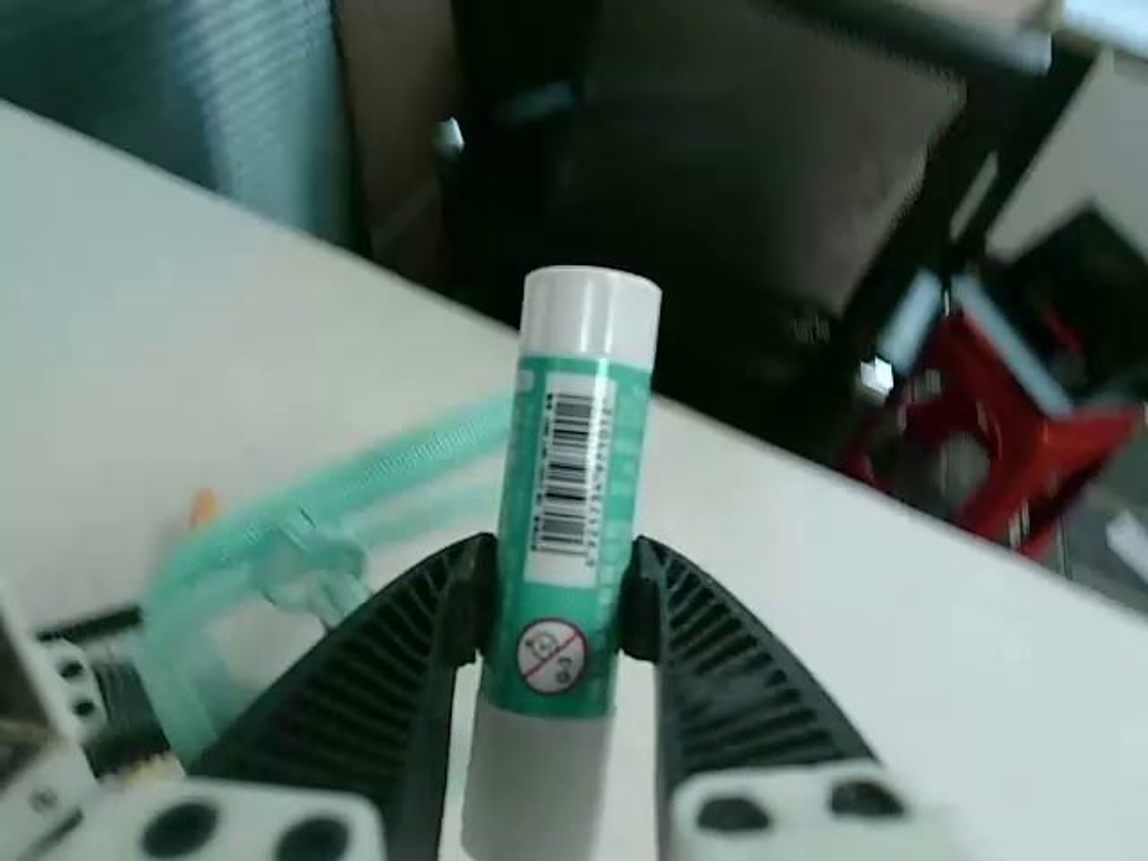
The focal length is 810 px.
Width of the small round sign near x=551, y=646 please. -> 1.1 centimeters
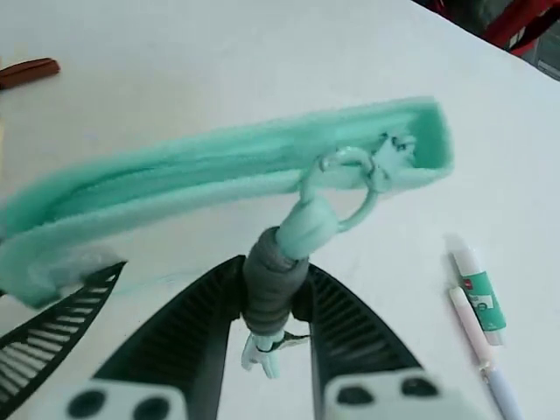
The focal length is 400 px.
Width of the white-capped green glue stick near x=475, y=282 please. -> 2.2 centimeters
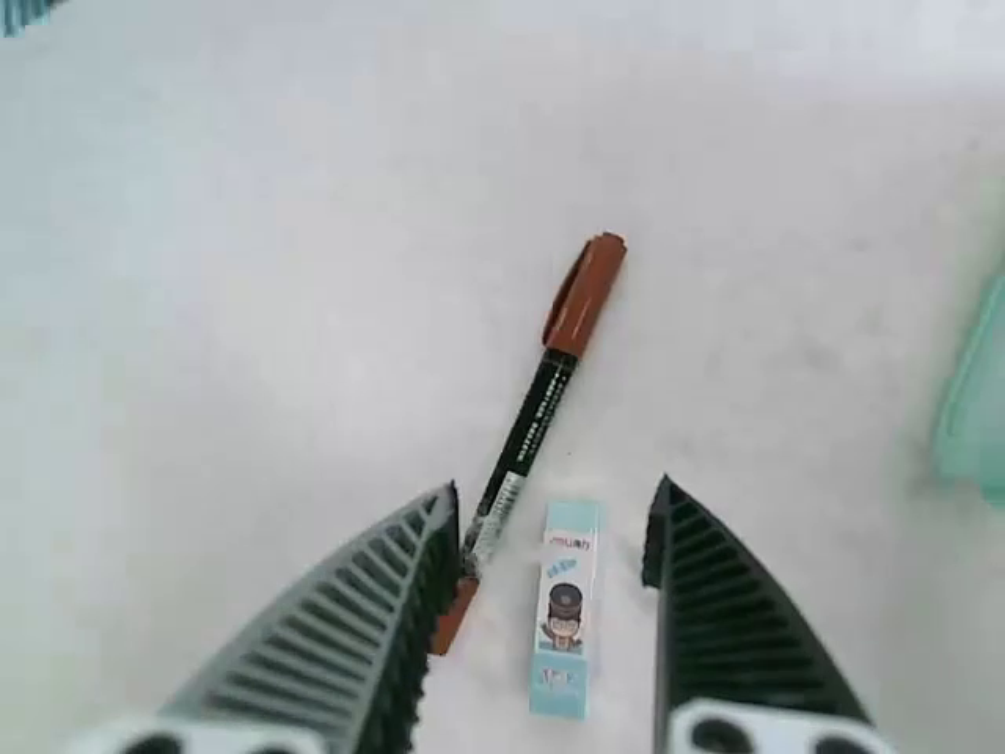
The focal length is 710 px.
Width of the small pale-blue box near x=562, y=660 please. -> 1.6 centimeters
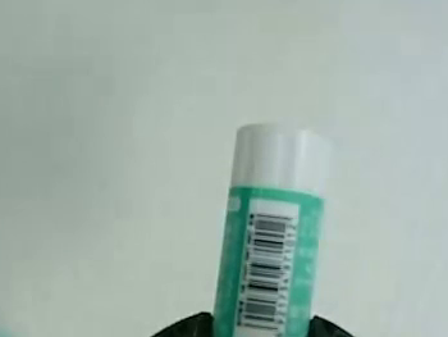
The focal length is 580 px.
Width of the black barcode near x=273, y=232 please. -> 1.0 centimeters
